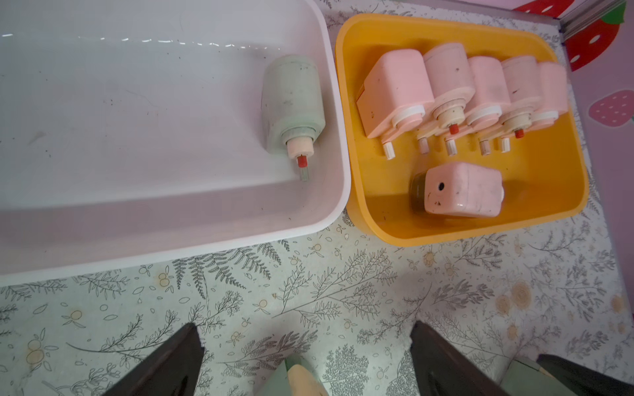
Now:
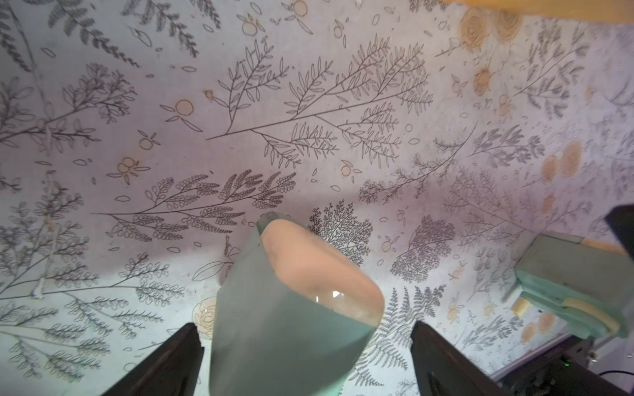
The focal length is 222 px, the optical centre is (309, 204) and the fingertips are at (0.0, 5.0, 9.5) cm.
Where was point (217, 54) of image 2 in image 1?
[279, 276]
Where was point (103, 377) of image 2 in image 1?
out of view
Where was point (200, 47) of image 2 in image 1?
[272, 274]
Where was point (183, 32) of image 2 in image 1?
[265, 270]
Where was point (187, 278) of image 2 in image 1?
out of view
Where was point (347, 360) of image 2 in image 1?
out of view
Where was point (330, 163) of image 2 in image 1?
[337, 322]
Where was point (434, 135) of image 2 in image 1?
[402, 296]
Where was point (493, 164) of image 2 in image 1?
[452, 308]
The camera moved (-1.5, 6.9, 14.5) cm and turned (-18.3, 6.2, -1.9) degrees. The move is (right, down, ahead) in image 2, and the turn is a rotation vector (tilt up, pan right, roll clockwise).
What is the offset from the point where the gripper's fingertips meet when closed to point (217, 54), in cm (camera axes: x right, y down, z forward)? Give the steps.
Match in image 1: (279, 276)
Lens distortion: small, but non-square pixels can throw off triangulation
Depth ≈ 12.2 cm
Right of the camera ≈ -5.0 cm
Down from the camera ≈ -7.8 cm
From the fingertips = (right, down, depth) - fingertips = (-5.0, -7.8, 12.2) - (0.0, 5.0, 9.5) = (-5.0, -12.8, 2.7) cm
Between the fingers? no
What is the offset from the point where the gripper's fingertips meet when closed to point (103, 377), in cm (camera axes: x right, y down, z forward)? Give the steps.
Match in image 1: out of view, so can't triangulate
Depth ≈ 13.2 cm
Right of the camera ≈ -12.3 cm
Down from the camera ≈ 9.6 cm
From the fingertips = (right, down, depth) - fingertips = (-12.3, 9.6, 13.2) - (0.0, 5.0, 9.5) = (-12.3, 4.6, 3.7) cm
Between the fingers? no
